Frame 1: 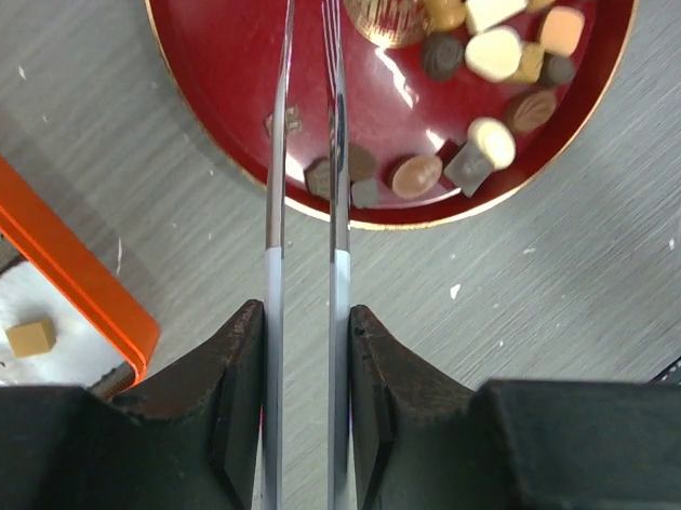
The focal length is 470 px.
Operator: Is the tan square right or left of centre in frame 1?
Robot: left
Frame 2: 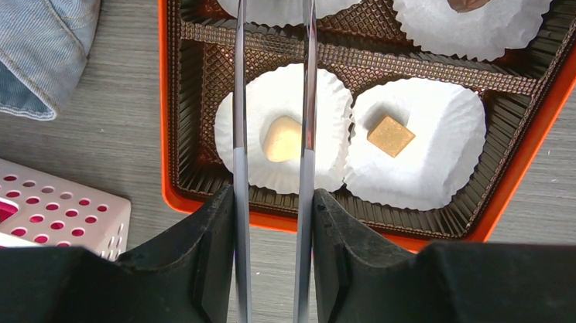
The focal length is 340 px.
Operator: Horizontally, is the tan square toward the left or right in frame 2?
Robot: right
